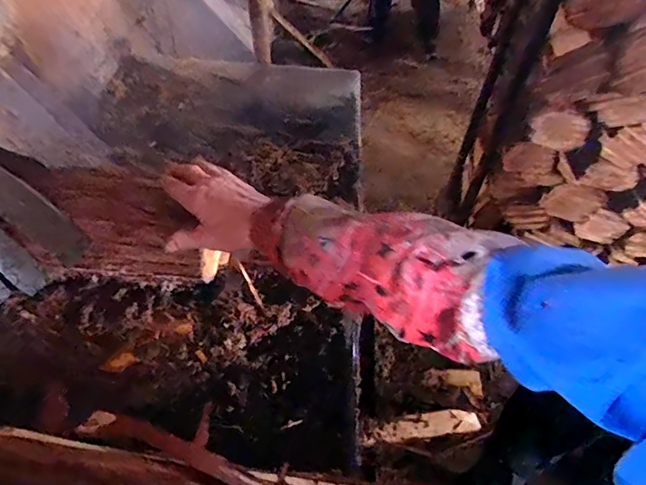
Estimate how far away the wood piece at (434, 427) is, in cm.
142.7
